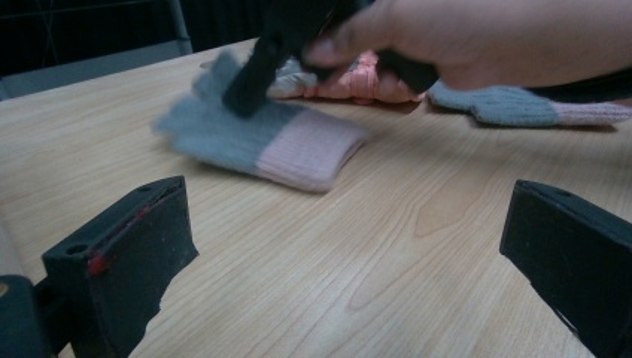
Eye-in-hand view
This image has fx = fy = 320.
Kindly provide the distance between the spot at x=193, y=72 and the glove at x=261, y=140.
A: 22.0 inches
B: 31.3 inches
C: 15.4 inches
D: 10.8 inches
D
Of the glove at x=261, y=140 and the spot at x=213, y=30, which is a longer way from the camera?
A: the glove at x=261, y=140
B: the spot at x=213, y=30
B
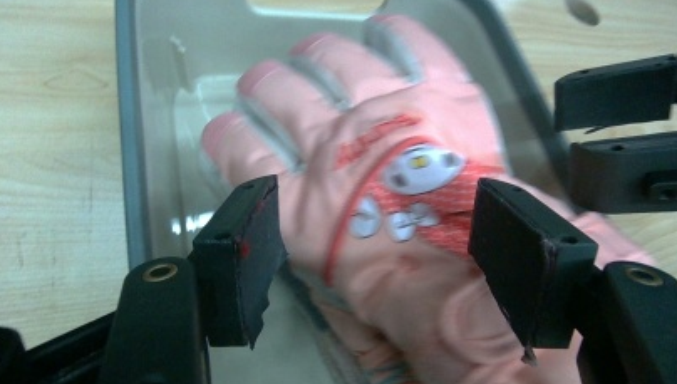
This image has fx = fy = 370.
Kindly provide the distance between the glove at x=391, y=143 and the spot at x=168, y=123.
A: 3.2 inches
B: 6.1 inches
B
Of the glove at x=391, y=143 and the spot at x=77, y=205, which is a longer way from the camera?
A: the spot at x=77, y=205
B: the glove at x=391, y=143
A
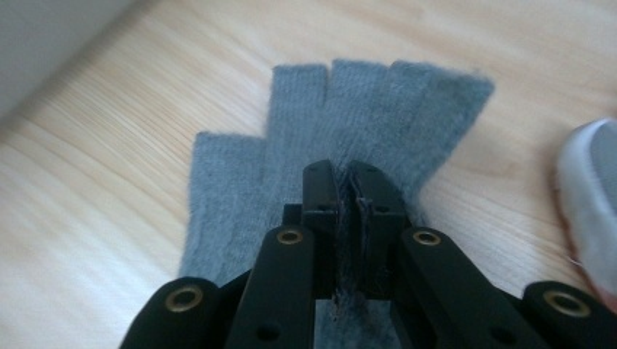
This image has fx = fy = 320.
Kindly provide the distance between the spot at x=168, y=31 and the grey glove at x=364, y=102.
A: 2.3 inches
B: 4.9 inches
B
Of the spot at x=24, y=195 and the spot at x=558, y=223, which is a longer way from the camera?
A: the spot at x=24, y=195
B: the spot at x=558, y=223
A
